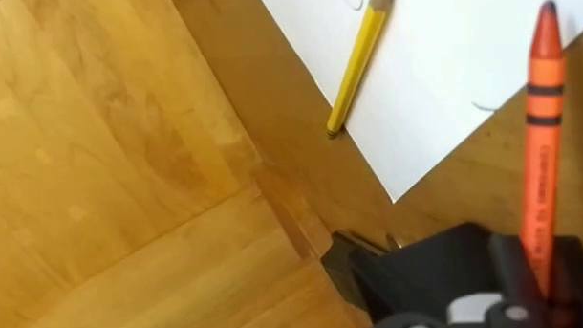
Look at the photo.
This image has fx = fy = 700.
What is the distance between the camera and the yellow pencil at (361, 66)?
28.5 cm.
In this picture, how far from the camera is point (142, 264)?
69.1 cm.
Quick one: point (38, 25) or point (259, 46), which is farther out from the camera?
Point (38, 25).
Length of the straight line joining the yellow pencil at (361, 66) and point (38, 25)?
44.3 cm.
Point (342, 177) nearer to the lens than point (233, 145)? Reply YES or NO.
YES.
How far is point (259, 46) located from point (342, 177)?
9.7 cm.
